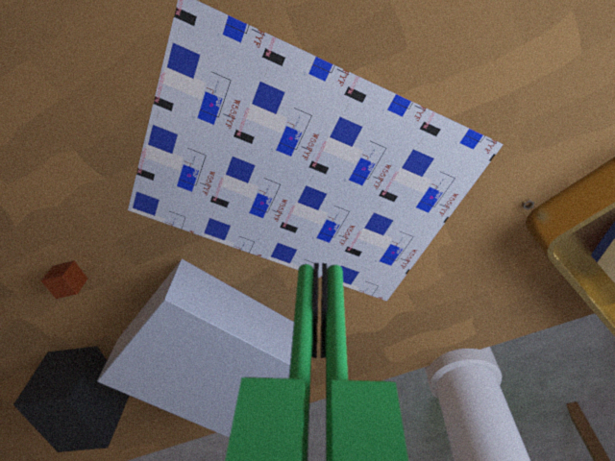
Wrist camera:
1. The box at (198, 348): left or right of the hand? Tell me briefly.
Left for the box at (198, 348).
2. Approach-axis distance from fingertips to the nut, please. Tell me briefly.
About 24.9cm along the axis.
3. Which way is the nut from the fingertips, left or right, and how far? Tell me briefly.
Around 19.8cm right.
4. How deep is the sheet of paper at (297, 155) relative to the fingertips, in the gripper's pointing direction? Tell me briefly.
Approximately 24.8cm.
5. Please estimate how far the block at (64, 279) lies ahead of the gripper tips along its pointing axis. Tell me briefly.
Around 21.9cm forward.
